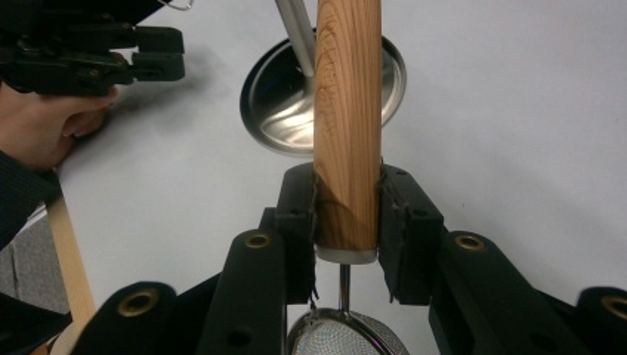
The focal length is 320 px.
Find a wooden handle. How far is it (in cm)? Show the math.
Position in the image: (346, 119)
Endpoints: (315, 132), (379, 132)
Apparent span = 379 - 315 = 64 px
Actual span ≈ 1.9 cm
Distance = focal length * actual span / apparent span = 320 * 1.9 / 64 = 9.5 cm
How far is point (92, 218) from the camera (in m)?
0.28
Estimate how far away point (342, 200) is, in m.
0.09
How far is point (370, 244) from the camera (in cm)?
9.3
